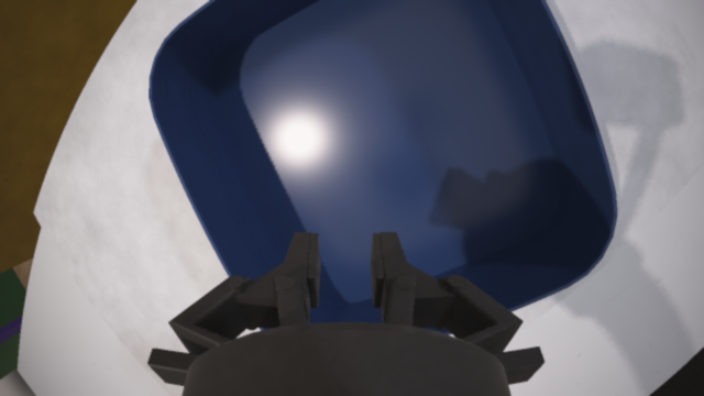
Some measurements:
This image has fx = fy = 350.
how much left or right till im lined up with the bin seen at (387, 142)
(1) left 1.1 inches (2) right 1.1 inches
(2)
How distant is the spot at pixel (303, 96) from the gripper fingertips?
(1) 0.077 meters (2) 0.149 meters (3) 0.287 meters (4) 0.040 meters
(2)
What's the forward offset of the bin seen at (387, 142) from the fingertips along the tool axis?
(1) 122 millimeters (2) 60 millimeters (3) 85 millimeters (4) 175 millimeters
(1)
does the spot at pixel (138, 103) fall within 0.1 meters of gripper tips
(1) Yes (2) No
(2)
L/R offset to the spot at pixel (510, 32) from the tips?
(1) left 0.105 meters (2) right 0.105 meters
(2)
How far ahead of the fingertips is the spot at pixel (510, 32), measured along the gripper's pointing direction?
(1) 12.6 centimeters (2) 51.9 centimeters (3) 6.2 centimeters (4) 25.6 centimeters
(1)
